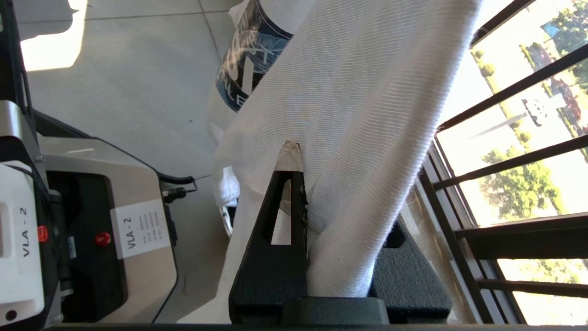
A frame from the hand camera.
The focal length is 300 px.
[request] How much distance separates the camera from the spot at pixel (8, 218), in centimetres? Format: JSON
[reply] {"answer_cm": 33.3}
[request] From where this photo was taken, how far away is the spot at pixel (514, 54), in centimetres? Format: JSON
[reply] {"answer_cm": 57.8}
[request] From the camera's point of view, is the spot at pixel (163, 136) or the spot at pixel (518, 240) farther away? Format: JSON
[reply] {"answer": "spot at pixel (163, 136)"}
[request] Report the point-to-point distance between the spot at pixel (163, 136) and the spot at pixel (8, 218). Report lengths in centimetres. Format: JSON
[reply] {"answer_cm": 59.1}
